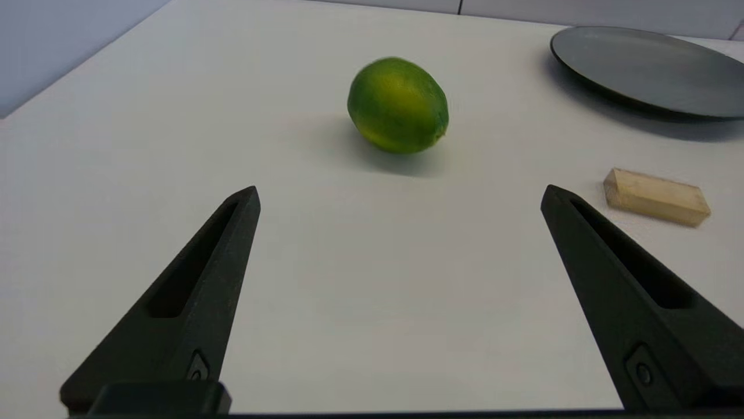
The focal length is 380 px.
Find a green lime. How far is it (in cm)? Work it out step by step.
Location: (396, 105)
Opposite edges: (361, 70), (434, 143)
Span in the image = √((434 - 361)² + (143 - 70)²) = 103 px
True span ≈ 7.6 cm
Depth = focal length × true span / span in the image = 380 × 7.6 / 103 = 28.0 cm
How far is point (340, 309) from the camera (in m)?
0.205
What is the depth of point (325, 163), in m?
0.292
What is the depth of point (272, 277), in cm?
21.7
